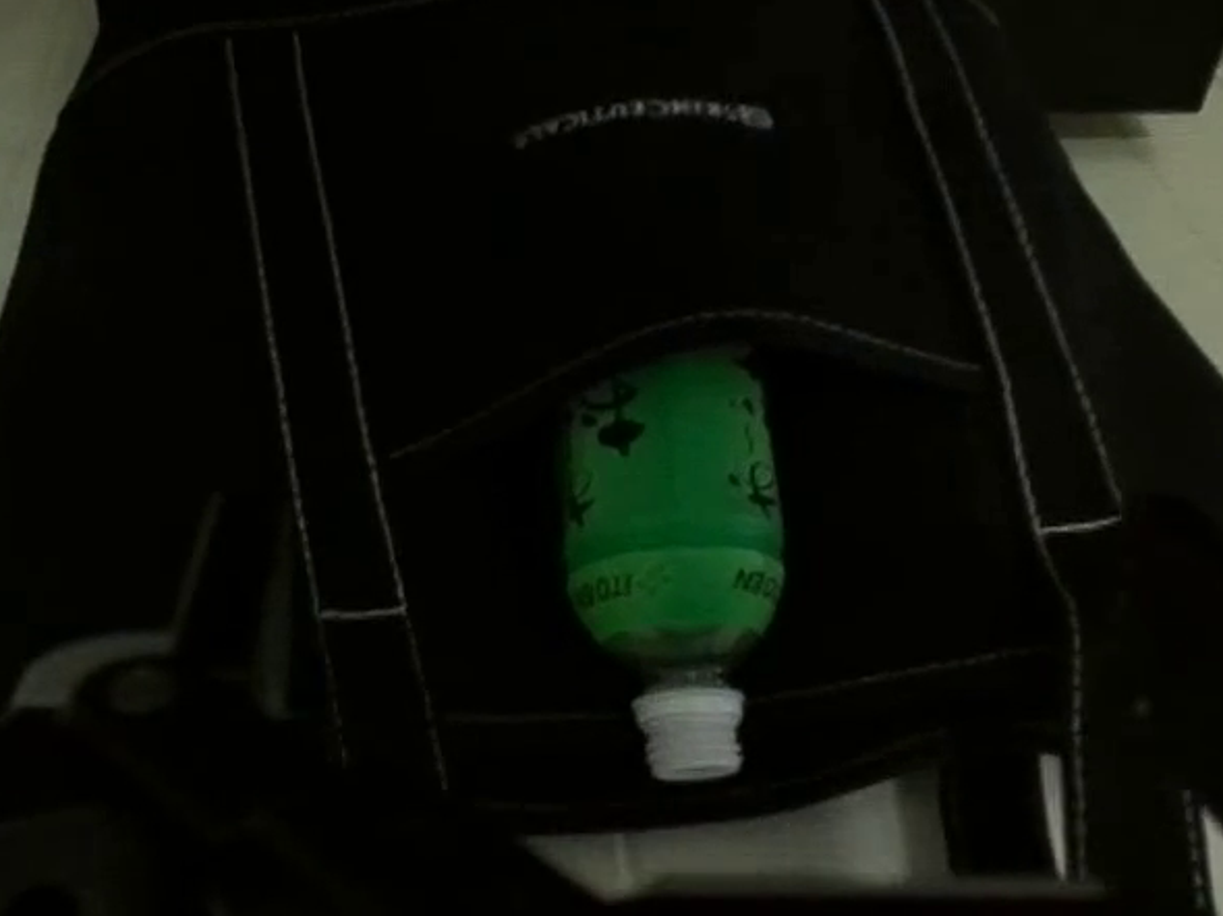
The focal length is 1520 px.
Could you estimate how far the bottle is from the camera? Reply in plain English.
Maybe 42.7 cm.

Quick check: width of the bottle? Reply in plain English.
Around 6.1 cm across.

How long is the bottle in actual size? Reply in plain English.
Best guess, 12.3 cm.

